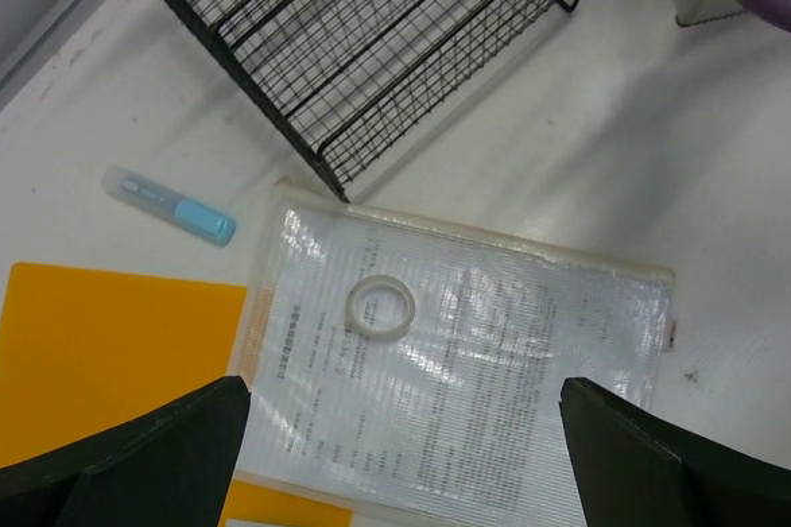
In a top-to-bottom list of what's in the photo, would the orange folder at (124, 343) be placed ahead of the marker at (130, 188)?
no
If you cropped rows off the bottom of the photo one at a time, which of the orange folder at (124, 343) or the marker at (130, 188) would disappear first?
the orange folder
